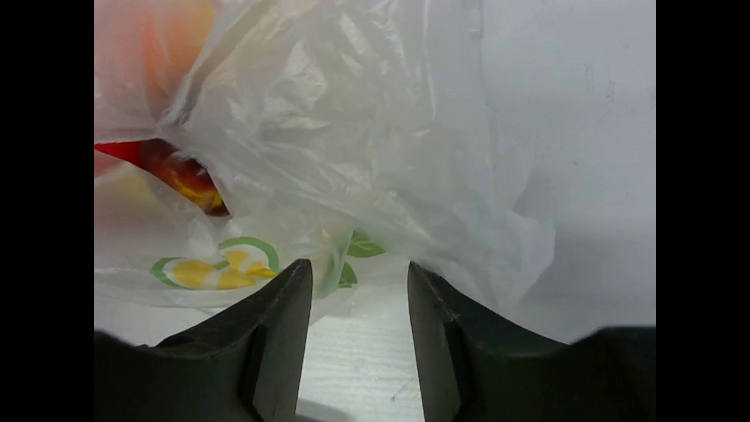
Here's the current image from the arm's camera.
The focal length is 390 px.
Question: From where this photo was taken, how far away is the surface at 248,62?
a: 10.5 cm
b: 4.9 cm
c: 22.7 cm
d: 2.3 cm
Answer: c: 22.7 cm

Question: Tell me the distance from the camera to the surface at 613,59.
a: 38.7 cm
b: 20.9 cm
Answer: b: 20.9 cm

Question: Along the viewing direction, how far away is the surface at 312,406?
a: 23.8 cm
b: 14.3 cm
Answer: a: 23.8 cm

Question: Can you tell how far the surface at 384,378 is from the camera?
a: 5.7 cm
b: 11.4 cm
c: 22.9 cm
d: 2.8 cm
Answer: c: 22.9 cm

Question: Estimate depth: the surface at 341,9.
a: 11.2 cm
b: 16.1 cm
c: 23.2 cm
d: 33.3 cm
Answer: c: 23.2 cm

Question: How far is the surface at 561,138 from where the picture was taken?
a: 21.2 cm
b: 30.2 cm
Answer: a: 21.2 cm

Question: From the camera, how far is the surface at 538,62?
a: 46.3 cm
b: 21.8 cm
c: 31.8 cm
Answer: b: 21.8 cm

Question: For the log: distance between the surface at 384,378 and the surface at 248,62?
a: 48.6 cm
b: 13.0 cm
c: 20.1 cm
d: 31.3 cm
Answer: c: 20.1 cm

